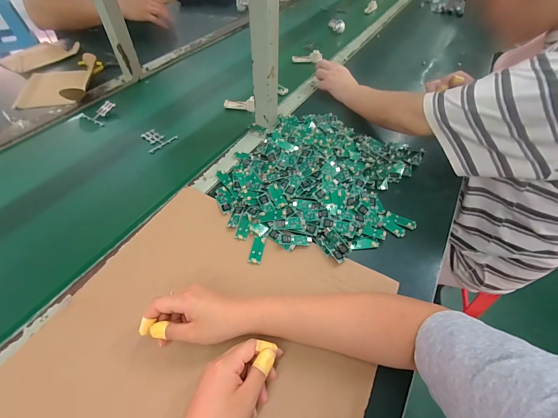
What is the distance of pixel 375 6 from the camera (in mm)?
1193

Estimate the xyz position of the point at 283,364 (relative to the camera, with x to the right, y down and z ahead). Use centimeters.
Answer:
(0.6, 18.7, 33.4)

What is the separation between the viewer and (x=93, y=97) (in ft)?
2.311

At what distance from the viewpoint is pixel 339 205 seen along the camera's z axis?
47.0 centimetres

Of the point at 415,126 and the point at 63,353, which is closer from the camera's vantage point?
the point at 63,353

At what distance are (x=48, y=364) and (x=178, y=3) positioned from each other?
53.57 inches

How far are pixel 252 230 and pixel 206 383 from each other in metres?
0.227

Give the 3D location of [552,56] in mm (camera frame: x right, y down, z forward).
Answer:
(384, -214, 390)

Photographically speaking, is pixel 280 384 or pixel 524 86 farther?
pixel 524 86

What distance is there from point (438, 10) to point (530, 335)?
4.627 feet

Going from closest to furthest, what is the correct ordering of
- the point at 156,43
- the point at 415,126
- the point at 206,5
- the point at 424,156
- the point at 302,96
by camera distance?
the point at 415,126, the point at 424,156, the point at 302,96, the point at 156,43, the point at 206,5

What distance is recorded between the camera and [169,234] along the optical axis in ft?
1.477

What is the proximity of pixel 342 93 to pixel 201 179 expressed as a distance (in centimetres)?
40.3

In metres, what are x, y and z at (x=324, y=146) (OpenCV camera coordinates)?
(0.089, -0.122, 0.545)

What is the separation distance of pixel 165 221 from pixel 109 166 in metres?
0.207

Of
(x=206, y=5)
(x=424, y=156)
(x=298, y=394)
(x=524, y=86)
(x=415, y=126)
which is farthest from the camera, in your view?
(x=206, y=5)

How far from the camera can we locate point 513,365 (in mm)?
218

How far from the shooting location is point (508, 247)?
58.3 cm

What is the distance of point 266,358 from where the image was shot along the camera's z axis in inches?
11.89

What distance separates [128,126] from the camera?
0.645 m

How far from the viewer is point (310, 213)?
45.8 cm

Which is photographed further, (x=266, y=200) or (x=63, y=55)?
(x=63, y=55)

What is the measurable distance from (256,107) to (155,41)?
649mm
